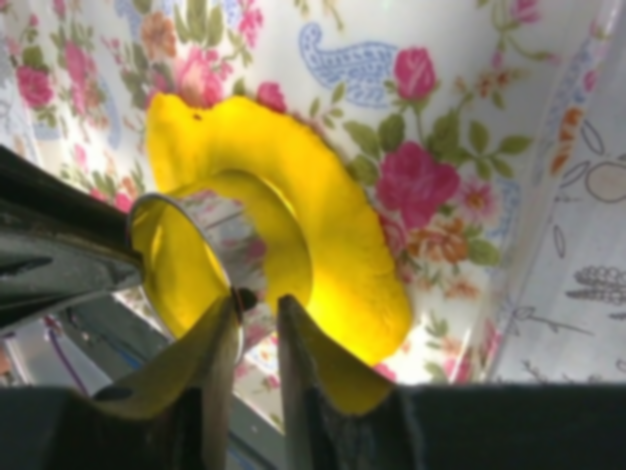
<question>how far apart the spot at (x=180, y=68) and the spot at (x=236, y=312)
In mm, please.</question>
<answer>105</answer>
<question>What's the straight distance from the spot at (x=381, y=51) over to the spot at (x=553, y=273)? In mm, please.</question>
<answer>73</answer>
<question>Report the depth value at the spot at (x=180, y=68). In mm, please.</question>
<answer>187</answer>
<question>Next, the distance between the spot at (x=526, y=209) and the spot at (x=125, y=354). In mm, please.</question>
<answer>346</answer>
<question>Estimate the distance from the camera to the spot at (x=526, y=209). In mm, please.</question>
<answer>124</answer>
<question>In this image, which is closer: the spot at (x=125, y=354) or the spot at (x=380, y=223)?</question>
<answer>spot at (x=380, y=223)</answer>
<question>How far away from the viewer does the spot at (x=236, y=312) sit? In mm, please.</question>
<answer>144</answer>
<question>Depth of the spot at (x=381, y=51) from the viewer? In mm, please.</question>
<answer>131</answer>
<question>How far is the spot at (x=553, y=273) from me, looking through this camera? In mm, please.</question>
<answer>129</answer>
